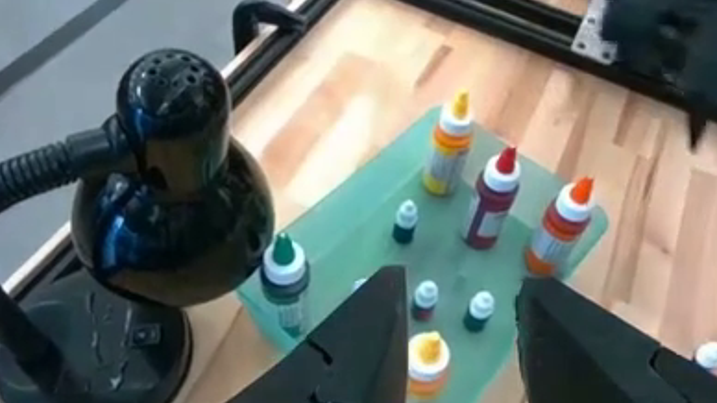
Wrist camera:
Need depth of the black round-based stand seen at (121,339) from the camera.
Roughly 41.3 cm.
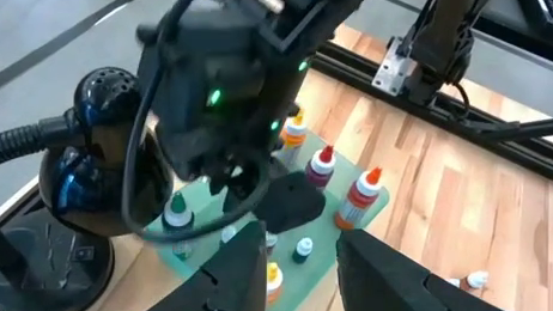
Need depth of the black round-based stand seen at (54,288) from the camera.
Roughly 38.9 cm.
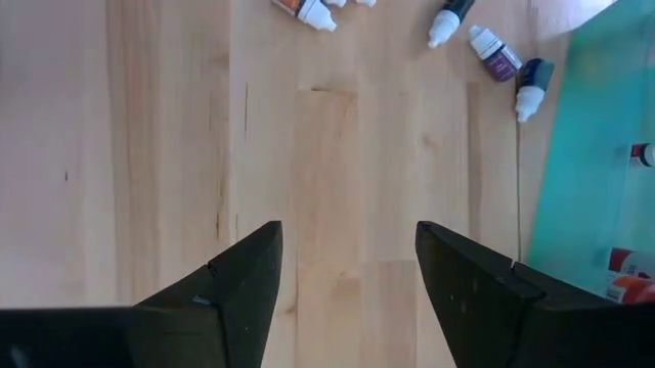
Need depth of the purple-labelled bottle from the camera.
Roughly 24.4 cm.
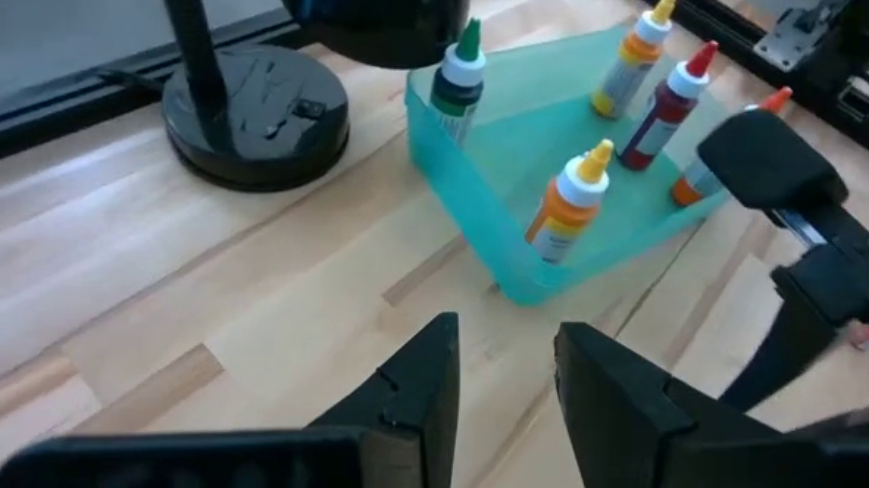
Need depth of the translucent teal plastic tray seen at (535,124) from the camera.
Roughly 43.3 cm.
